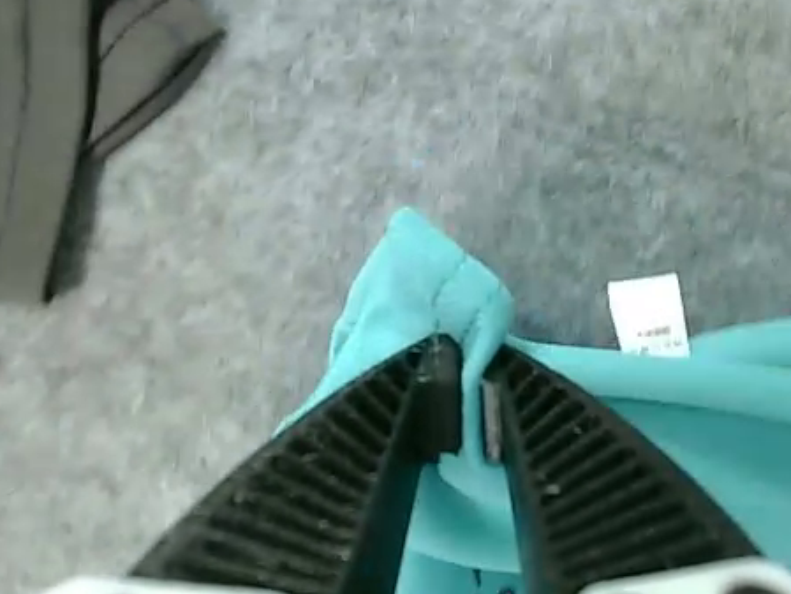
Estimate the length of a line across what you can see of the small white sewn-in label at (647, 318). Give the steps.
Real size ≈ 1.7 cm
Endpoints: (613, 324), (682, 313)
Size in the image = sqrt((682 - 613)^2 + (324 - 313)^2) = 70 px
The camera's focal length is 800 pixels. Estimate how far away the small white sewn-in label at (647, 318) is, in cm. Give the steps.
Depth = focal length * real size / size in the image = 800 * 1.7 / 70 = 19.4 cm
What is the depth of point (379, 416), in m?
0.11
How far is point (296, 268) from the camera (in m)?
0.18
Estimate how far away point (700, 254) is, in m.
0.19
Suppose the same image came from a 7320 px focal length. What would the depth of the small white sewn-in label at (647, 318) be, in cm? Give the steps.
Depth = focal length * real size / size in the image = 7320 * 1.7 / 70 = 177.8 cm
